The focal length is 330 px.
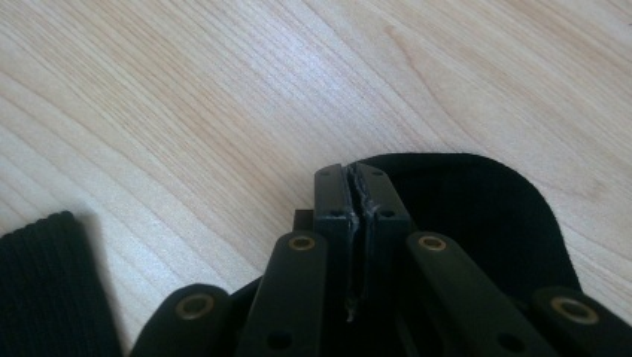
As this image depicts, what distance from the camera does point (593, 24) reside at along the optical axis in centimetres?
12.7

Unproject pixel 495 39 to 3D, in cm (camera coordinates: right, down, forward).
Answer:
(7.0, -5.4, 12.5)

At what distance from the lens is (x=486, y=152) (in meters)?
0.12

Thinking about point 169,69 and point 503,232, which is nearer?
point 503,232

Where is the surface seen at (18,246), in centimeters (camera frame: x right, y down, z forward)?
(-9.6, 2.2, 10.4)

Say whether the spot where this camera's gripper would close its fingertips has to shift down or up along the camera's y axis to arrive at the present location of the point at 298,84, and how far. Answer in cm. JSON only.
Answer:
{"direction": "up", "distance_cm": 4.1}

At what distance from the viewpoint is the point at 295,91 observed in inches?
4.70

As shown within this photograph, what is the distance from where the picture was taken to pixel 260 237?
11.1 cm

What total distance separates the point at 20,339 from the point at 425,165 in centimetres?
13.5

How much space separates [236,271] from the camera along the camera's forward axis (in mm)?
109

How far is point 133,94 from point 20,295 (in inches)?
2.94

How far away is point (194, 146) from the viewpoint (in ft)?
0.38

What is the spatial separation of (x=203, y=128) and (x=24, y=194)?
0.214 feet

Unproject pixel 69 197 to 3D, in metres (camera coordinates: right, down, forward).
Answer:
(-0.086, 0.007, 0.112)

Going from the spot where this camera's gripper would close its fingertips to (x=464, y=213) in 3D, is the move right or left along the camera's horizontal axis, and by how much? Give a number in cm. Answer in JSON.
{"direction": "right", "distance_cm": 3.5}

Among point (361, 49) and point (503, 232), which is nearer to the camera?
point (503, 232)

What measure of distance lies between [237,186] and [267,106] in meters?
0.03

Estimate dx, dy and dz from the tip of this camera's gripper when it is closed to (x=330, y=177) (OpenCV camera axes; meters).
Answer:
(-0.005, -0.007, -0.023)

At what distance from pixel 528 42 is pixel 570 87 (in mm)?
23

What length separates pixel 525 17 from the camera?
126 millimetres

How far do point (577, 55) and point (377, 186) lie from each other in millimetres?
106

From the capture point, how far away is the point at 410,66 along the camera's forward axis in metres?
0.12

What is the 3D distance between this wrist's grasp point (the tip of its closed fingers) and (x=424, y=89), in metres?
0.05

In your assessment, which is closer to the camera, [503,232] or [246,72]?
[503,232]

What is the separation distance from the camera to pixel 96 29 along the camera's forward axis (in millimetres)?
121
